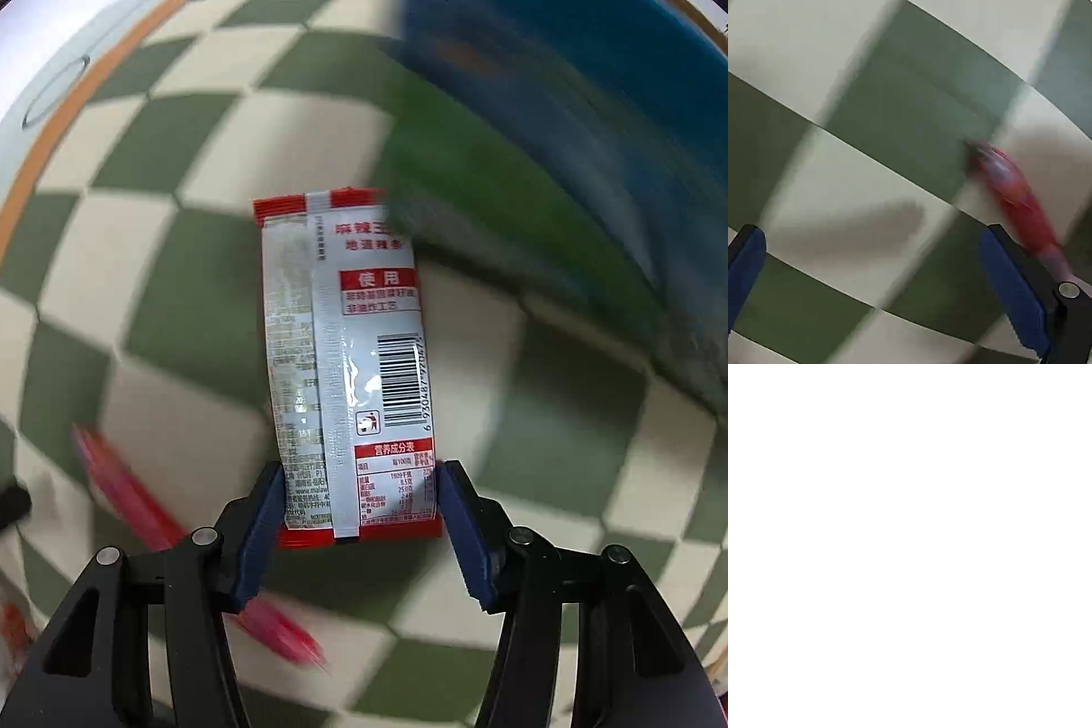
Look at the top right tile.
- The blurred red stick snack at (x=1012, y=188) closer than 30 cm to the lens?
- Yes.
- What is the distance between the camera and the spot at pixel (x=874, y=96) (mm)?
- Looks like 135 mm.
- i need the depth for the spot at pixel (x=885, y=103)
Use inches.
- Roughly 5.4 in from the viewpoint.
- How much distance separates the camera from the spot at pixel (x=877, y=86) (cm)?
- 13.4 cm or so.
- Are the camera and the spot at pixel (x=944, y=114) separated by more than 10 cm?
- Yes.
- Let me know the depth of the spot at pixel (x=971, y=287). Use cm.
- Approximately 17.0 cm.
